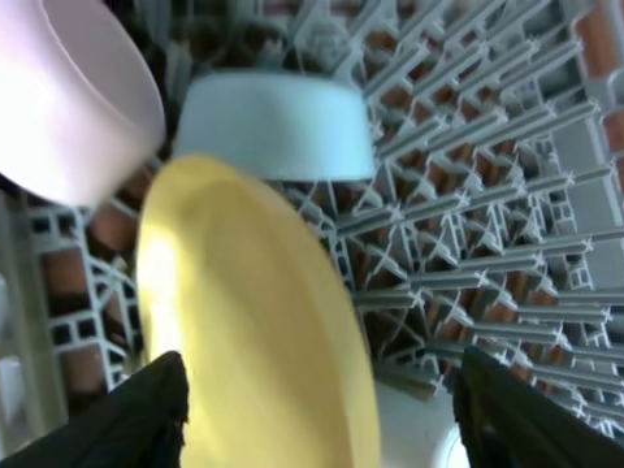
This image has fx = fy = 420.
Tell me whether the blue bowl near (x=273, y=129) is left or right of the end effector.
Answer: left
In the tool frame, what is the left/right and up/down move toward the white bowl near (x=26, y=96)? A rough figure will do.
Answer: 112 mm to the left / 52 mm up
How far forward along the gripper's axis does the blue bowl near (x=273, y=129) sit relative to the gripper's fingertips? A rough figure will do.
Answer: about 129 mm
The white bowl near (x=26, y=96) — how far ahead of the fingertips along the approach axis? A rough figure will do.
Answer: about 96 mm
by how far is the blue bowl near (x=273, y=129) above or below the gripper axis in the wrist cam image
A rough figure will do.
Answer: 33 mm up
